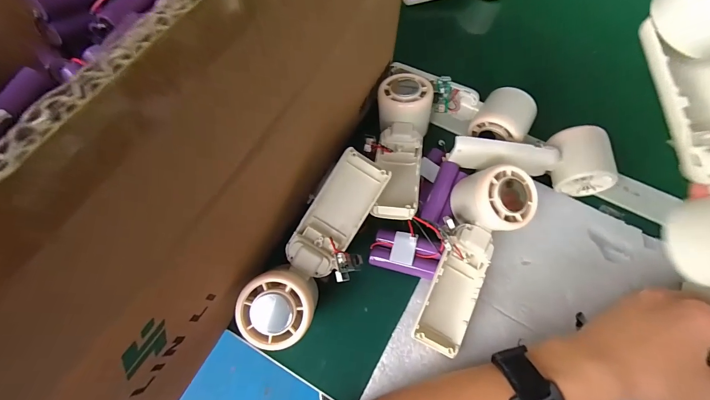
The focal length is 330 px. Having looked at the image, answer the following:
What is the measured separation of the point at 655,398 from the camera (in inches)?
8.10

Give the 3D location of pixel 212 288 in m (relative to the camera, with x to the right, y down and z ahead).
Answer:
(-0.094, 0.058, 0.221)

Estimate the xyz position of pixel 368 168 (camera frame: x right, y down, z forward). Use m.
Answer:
(0.012, -0.027, 0.278)

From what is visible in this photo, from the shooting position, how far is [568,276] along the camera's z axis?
0.987ft

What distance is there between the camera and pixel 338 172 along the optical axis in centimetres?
27.9

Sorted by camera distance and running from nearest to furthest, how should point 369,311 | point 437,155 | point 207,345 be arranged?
point 207,345 → point 369,311 → point 437,155

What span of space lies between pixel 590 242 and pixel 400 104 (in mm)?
230

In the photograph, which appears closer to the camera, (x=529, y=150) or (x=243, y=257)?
(x=243, y=257)

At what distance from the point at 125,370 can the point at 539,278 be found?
0.317 meters

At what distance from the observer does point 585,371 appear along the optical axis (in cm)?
21.1

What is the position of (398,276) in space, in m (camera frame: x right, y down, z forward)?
(0.040, 0.070, 0.304)

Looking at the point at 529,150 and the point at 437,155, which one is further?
the point at 437,155

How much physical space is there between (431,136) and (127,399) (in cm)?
34.0

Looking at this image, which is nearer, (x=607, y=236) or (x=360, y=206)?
(x=360, y=206)

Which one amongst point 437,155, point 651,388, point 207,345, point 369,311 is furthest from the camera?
point 437,155

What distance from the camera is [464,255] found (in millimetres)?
287

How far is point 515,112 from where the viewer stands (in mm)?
326

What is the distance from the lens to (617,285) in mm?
298

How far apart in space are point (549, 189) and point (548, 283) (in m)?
0.099

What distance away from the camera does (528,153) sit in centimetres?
30.8

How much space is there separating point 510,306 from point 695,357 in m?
0.116

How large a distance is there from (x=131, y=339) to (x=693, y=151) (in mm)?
316

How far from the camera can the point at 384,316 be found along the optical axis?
0.298m
